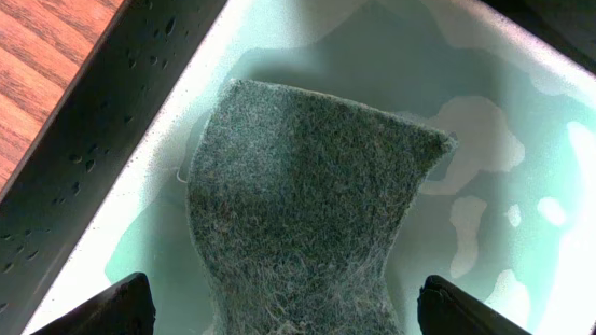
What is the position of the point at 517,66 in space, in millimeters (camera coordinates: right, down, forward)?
(81, -37, 130)

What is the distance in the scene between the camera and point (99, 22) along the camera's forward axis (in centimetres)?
11.5

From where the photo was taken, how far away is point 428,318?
0.091 metres

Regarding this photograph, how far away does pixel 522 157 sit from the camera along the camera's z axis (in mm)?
130

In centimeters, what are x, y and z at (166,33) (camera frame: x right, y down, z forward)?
(-3.8, -3.8, 9.9)

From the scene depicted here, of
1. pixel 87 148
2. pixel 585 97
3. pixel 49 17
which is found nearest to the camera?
pixel 87 148

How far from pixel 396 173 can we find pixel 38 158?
86 millimetres

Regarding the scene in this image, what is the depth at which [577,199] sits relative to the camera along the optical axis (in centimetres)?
13.2

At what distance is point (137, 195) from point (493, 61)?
0.133 m

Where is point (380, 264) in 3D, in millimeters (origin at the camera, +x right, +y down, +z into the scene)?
(22, 26, 95)

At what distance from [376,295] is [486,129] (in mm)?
75

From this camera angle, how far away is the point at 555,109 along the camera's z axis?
0.433 ft

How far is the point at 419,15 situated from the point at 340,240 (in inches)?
3.42

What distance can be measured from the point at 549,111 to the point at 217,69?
0.398ft

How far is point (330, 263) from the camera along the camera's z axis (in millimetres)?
92

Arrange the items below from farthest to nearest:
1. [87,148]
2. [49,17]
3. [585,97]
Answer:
1. [585,97]
2. [49,17]
3. [87,148]

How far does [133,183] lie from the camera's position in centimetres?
11.0

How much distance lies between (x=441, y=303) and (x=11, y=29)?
0.500 ft

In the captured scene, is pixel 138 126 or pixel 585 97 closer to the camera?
pixel 138 126

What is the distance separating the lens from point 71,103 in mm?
78

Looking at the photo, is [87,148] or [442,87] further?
[442,87]

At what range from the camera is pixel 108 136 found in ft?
0.317

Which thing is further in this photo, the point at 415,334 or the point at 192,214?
the point at 415,334
